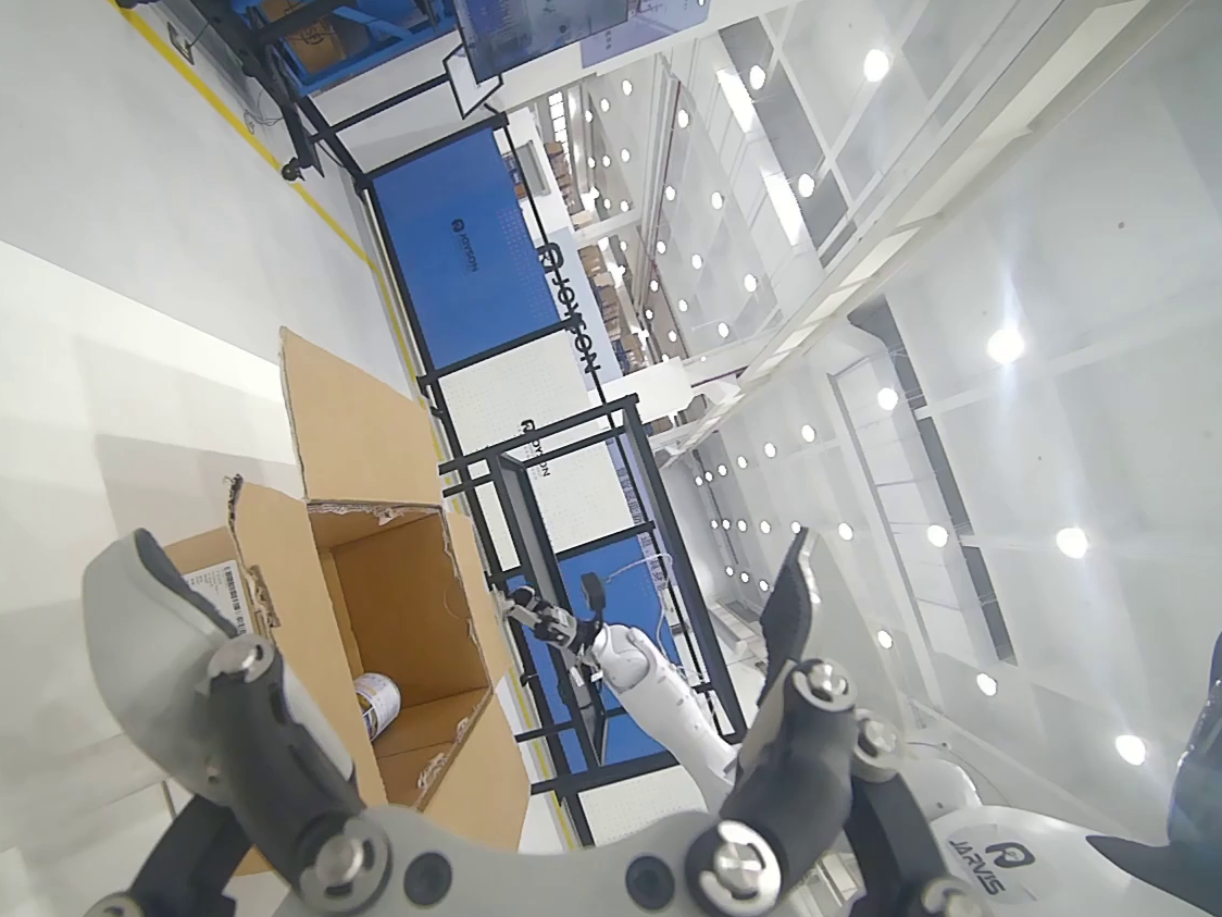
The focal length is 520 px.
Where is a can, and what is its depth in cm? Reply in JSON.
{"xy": [378, 702], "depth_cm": 53.5}
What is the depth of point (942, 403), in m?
4.349
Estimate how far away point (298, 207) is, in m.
2.506
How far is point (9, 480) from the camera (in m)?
0.306
